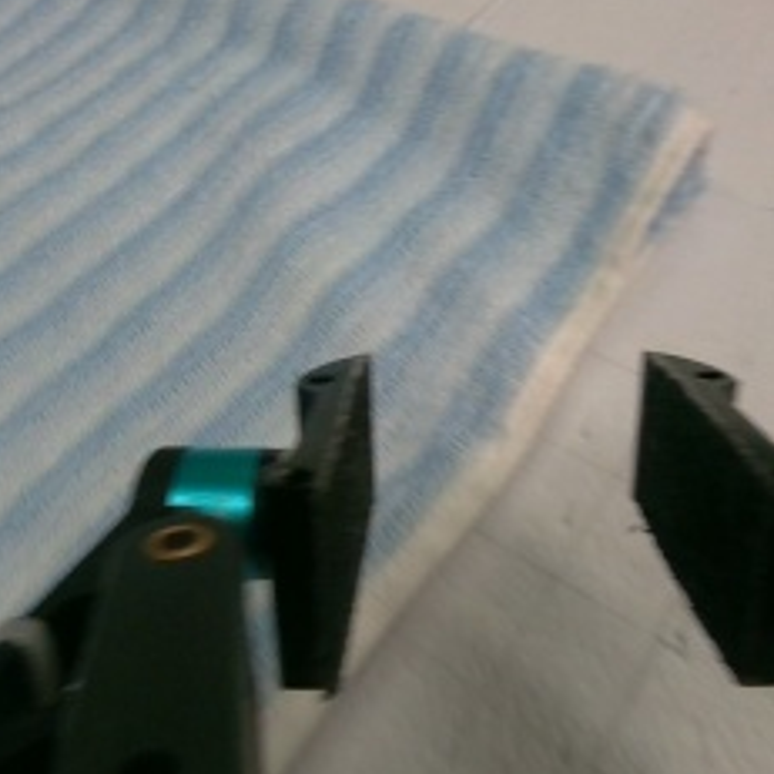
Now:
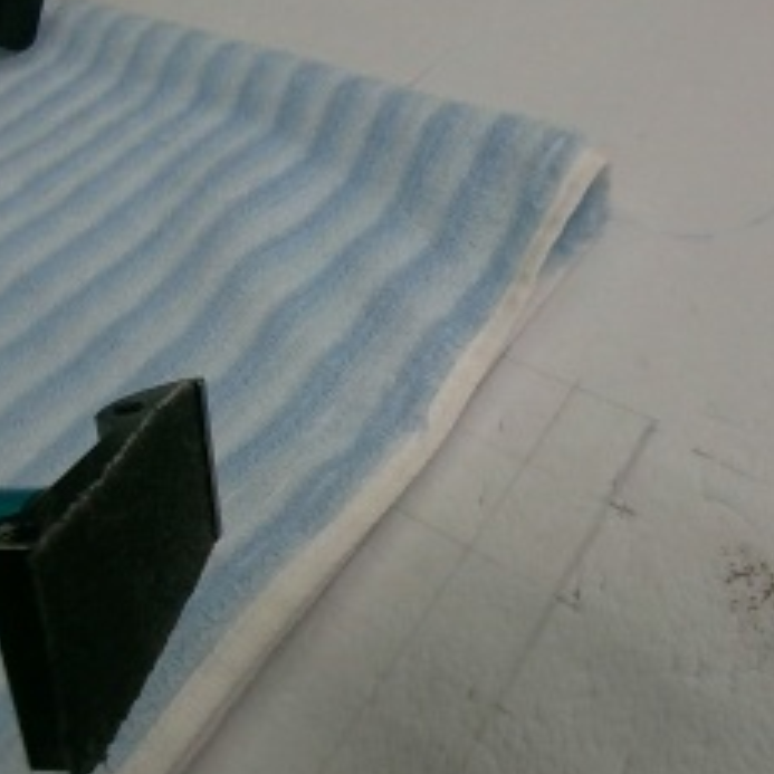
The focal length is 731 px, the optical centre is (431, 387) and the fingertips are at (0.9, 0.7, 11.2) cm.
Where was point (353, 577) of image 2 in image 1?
[429, 609]
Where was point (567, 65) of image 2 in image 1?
[650, 8]
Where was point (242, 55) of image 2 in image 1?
out of view
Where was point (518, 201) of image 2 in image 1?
[605, 169]
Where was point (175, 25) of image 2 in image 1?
out of view
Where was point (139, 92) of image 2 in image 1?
[161, 25]
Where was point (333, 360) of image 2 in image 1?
[395, 352]
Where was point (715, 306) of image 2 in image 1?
out of view
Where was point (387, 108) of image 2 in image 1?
[449, 54]
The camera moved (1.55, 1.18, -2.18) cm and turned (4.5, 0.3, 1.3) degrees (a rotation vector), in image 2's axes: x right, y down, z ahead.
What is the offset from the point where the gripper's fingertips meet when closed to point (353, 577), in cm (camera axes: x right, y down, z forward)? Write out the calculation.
In image 1: (429, 609)
Lens distortion: small
With the camera's turn undone = (429, 609) rotated by (-4.5, -0.3, -1.3) degrees = (431, 673)
Disparity in y = 673 − 577 = 96 px
Pixels from centre = 673 − 387 = 286 px
Depth = (focal length × move down − pixels from centre × move ahead) / disparity = (731 × 1.18 − 286 × (-2.18)) / 96 = (862.58 − (-623.48)) / 96 = 1486.06 / 96 = 15.5 cm
Right of the camera = (x − centre x) × depth / focal length = (353 − 431) × 15.5 / 731 = -1.7 cm
Down from the camera = (y − centre y) × depth / focal length = (577 − 387) × 15.5 / 731 = 4.0 cm
Offset = (right, down, depth) − fingertips = (-1.7, 4.0, 15.5) − (0.9, 0.7, 11.2) = (-2.6, 3.3, 4.3) cm
Between the fingers? no
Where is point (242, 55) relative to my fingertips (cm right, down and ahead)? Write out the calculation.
In image 1: out of view, so can't triangulate
Estimated depth ≈ 26.6 cm
Right of the camera = (x − centre x) × depth / focal length = (242 − 431) × 26.6 / 731 = -6.9 cm
Down from the camera = (y − centre y) × depth / focal length = (55 − 387) × 26.6 / 731 = -12.1 cm
Offset = (right, down, depth) − fingertips = (-6.9, -12.1, 26.6) − (0.9, 0.7, 11.2) = (-7.8, -12.8, 15.4) cm
Between the fingers? no
